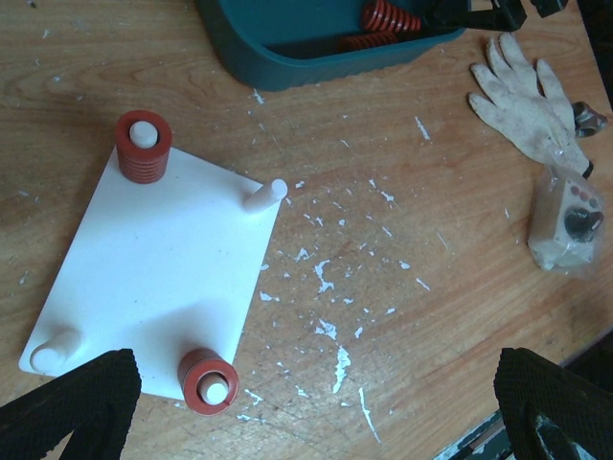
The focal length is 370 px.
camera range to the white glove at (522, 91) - 45.0 centimetres
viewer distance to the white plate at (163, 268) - 24.8 centimetres
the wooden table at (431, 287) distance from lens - 35.8 centimetres
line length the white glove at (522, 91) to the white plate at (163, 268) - 45.4 centimetres
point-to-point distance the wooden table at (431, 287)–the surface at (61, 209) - 30.9 centimetres
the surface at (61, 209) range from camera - 24.1 centimetres
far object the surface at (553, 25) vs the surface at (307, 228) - The surface at (553, 25)
